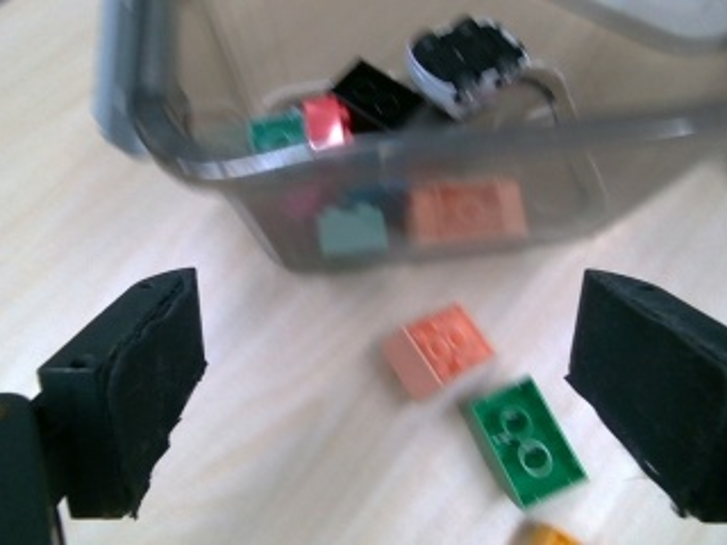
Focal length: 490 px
the bin at pixel 375,153 vs the green brick at pixel 525,443 farther - the green brick
lens-to-point at 80,130 distance - 30.2 centimeters
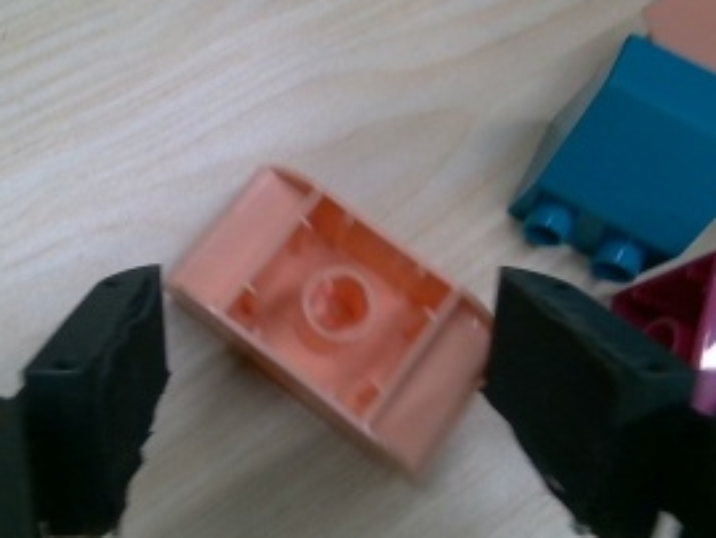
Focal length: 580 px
the point at 73,502 vs the salmon brick at pixel 328,312 farther - the salmon brick at pixel 328,312
lens-to-point at 222,43 distance - 14.2 centimeters
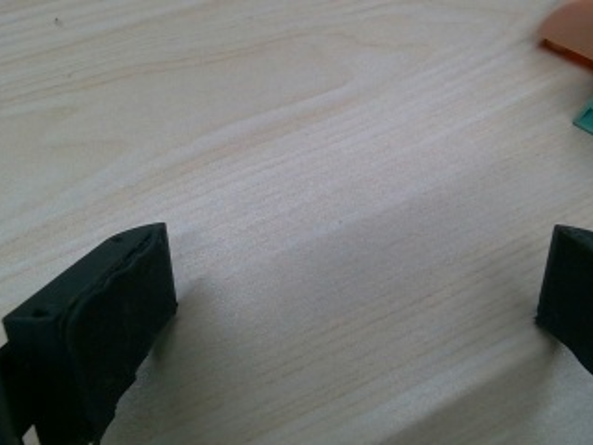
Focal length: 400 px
lens-to-point at 419,217 distance - 10.9 centimeters
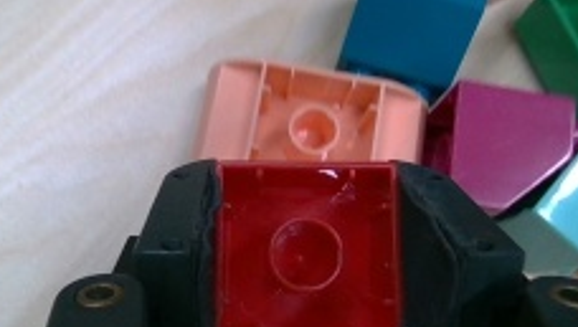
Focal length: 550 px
lens-to-point at 13,257 distance - 14.9 centimeters
